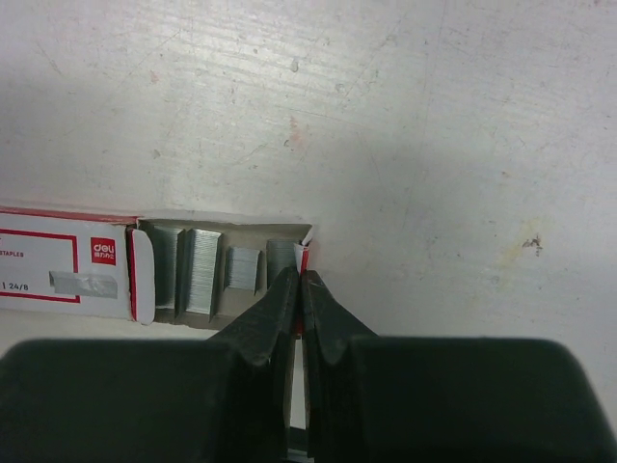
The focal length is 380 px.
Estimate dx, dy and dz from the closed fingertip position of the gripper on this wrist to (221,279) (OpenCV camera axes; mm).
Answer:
(-31, 1, 0)

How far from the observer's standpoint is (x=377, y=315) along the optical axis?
0.154 m

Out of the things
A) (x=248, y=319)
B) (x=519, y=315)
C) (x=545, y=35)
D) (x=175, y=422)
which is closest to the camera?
(x=175, y=422)

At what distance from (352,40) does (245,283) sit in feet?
0.318

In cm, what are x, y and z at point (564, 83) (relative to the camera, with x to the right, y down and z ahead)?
(9.0, -5.1, 13.1)

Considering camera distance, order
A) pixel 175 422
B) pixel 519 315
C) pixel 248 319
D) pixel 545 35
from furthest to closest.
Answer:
pixel 519 315 → pixel 545 35 → pixel 248 319 → pixel 175 422

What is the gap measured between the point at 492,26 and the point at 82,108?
0.147 metres

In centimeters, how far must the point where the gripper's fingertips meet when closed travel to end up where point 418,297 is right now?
4.9

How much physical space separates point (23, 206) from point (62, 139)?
0.032 m

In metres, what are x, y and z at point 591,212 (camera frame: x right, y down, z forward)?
(0.108, -0.007, 0.142)

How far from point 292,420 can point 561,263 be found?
13.0 centimetres

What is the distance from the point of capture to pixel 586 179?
139 millimetres

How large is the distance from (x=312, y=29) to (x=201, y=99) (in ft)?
0.150

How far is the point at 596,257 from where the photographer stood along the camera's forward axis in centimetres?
14.6

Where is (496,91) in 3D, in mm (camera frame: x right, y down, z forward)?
(66, -49, 132)

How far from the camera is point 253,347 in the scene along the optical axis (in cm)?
7.4

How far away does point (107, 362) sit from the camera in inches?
1.27

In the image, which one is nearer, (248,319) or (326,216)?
(248,319)

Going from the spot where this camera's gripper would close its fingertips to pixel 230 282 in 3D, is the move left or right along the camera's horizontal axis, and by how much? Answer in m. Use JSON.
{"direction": "left", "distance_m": 0.027}

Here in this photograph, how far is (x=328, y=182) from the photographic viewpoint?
141mm

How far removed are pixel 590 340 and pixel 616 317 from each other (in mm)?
13

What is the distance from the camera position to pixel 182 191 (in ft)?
0.471

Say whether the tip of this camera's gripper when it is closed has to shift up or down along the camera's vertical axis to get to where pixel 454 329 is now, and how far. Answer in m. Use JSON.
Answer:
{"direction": "down", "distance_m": 0.022}

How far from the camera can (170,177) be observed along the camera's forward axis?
0.467 feet

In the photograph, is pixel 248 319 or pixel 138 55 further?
pixel 138 55

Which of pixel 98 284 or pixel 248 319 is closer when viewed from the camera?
pixel 248 319

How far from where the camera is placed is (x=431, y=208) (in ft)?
0.468
